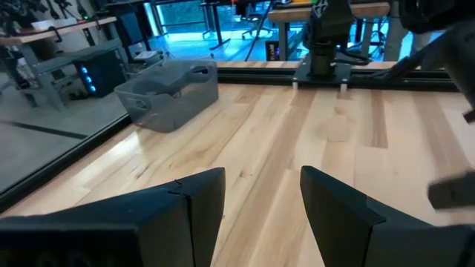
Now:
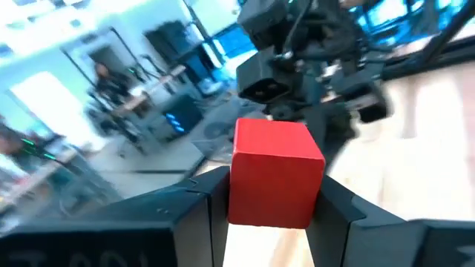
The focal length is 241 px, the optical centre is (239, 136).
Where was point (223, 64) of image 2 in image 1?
[161, 34]
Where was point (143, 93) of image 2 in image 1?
[51, 28]
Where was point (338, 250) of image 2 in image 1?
on the gripper
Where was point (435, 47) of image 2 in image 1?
[402, 69]
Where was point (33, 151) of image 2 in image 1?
out of view
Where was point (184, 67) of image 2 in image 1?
[115, 19]
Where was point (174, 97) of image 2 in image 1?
[93, 49]
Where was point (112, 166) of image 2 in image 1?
out of view
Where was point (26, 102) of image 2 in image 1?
out of view
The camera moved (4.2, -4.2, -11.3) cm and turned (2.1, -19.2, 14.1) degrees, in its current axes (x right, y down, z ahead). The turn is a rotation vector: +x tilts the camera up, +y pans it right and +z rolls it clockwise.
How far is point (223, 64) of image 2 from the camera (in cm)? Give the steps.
Same point in image 1: (161, 34)
Lens distortion: small
Without the rotation = (161, 34) rotated by (-2.1, 19.2, -14.1) degrees = (225, 61)
Parallax in y = 61 - 64 = -3 px, too small to triangulate
Estimated depth ≈ 492.2 cm
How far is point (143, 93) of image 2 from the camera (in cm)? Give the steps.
Same point in image 1: (51, 28)
Lens distortion: small
Without the rotation = (51, 28) rotated by (-2.1, 19.2, -14.1) degrees = (143, 87)
Parallax in y = 87 - 93 = -6 px, too small to triangulate
Estimated depth ≈ 357.4 cm
